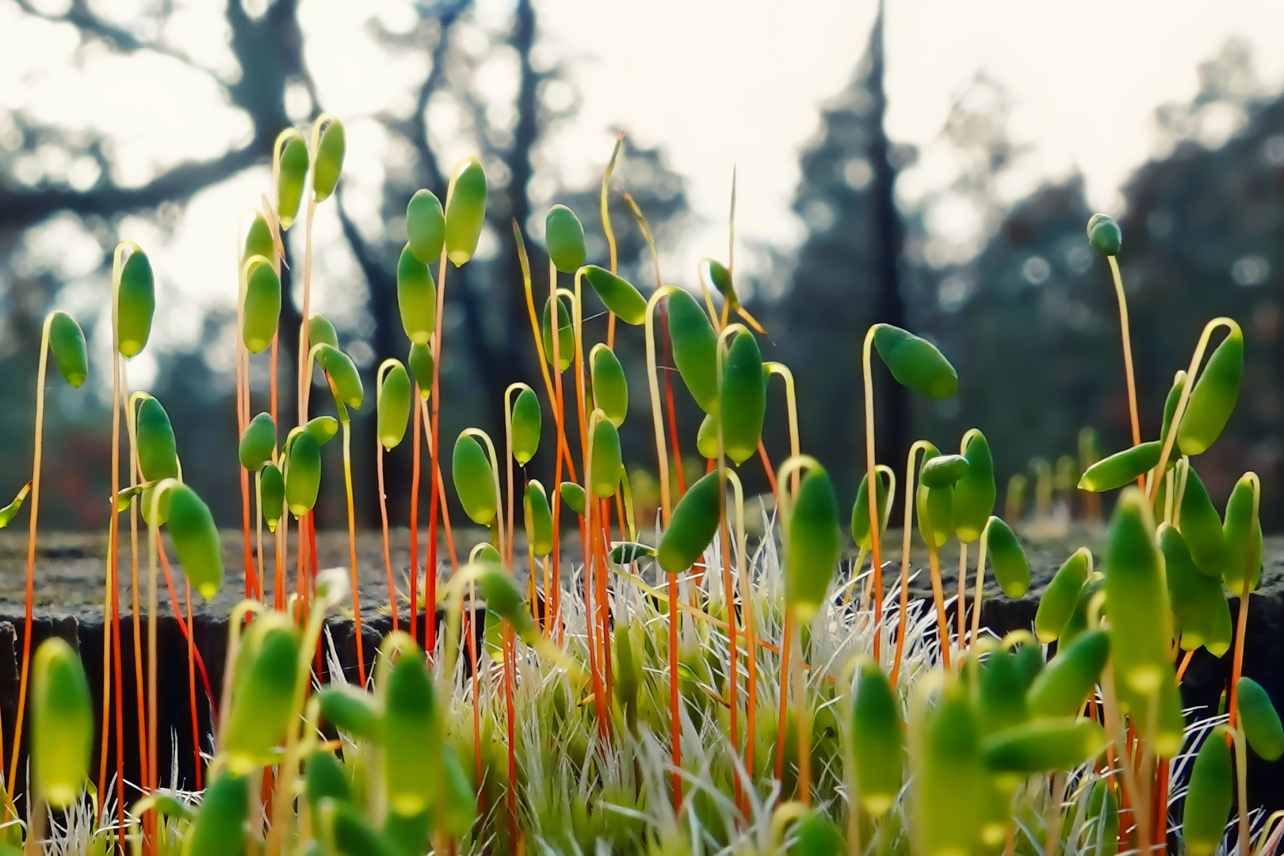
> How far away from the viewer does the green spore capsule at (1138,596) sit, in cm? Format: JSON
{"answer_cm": 1.7}
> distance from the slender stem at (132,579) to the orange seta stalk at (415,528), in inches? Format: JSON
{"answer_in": 0.3}
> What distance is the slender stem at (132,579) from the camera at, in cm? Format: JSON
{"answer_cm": 2.9}
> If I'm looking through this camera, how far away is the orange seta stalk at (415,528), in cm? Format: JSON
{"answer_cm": 2.9}
